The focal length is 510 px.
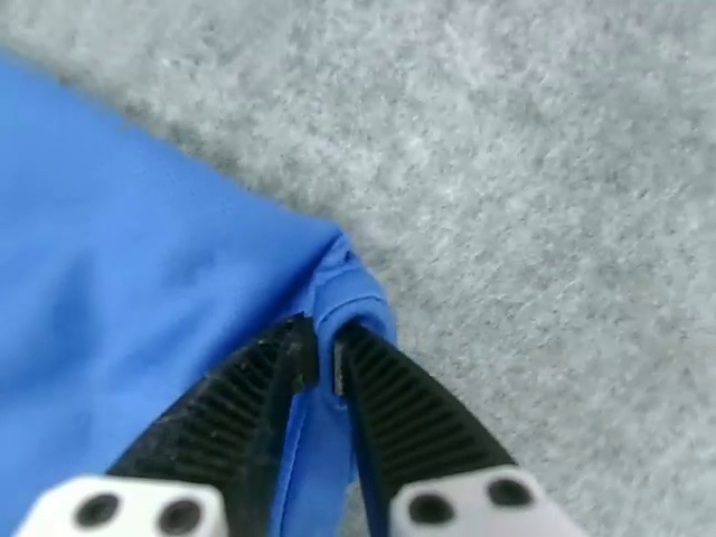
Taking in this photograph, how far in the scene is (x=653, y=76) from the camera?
0.134 metres

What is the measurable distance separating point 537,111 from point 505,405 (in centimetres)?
8.6

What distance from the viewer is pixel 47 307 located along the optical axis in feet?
0.385

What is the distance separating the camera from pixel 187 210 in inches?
4.58

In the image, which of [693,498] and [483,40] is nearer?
[483,40]

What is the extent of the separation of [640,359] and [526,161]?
7.7 centimetres

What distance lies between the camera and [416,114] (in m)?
0.126

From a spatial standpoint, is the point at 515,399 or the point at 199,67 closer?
the point at 199,67

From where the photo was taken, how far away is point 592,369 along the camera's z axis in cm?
15.7

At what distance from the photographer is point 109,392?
12.6 centimetres

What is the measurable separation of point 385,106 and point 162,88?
5.2 cm

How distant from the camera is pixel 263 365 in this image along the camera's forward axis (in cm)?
11.1

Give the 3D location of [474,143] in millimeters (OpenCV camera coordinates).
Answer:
(32, -30, 130)

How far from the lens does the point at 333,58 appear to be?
0.120 m

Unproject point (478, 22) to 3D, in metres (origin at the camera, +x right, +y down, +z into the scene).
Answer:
(0.030, -0.057, 0.123)

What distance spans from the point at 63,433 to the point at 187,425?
0.055 m

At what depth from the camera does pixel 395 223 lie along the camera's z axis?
13.2 centimetres

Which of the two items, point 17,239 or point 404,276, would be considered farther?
point 404,276

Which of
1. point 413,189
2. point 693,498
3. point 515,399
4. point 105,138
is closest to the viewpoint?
point 105,138

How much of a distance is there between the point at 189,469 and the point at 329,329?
50 millimetres

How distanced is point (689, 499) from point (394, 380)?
15.0cm

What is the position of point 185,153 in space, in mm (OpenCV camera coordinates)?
(-39, -25, 119)

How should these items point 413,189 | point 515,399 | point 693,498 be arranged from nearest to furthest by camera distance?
point 413,189 < point 515,399 < point 693,498
